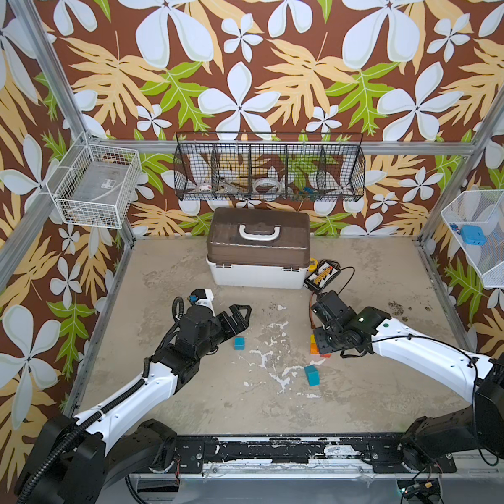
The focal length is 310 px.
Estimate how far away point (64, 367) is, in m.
0.867
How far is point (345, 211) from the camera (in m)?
1.174
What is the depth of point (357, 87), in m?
0.830
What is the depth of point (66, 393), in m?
0.877
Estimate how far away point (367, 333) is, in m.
0.574
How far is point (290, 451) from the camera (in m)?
0.768
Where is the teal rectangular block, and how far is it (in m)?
(312, 374), 0.883 m
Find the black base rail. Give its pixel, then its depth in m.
(349, 454), 0.766 m
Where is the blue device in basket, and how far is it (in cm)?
(472, 234), 87.4 cm
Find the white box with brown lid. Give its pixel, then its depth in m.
(245, 247), 0.908 m
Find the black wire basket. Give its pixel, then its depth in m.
(215, 165), 0.980 m
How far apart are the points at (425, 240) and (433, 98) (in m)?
0.560
